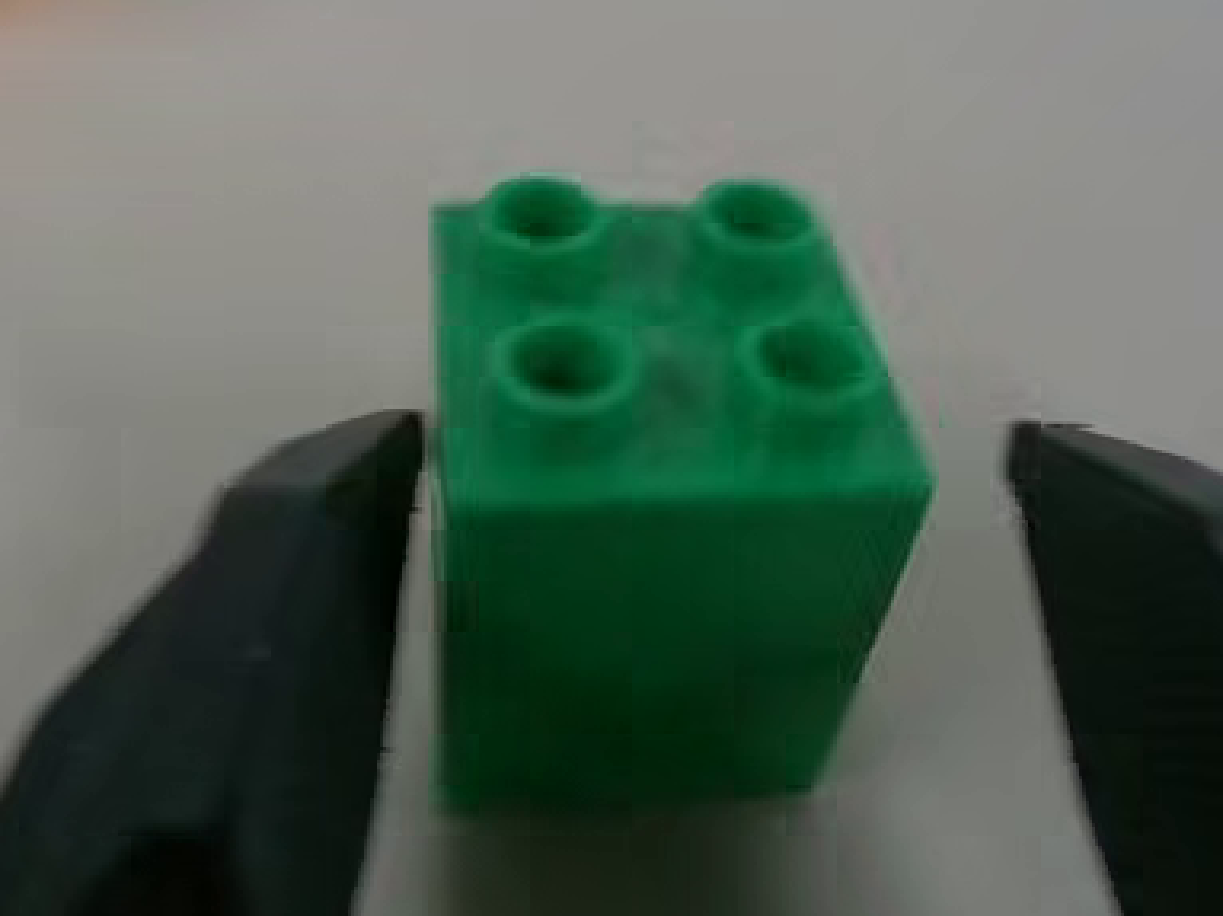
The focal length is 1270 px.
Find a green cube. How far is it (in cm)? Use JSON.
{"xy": [675, 489], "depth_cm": 8.2}
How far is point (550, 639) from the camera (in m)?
0.091
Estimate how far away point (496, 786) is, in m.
0.102
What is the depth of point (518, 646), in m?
0.091
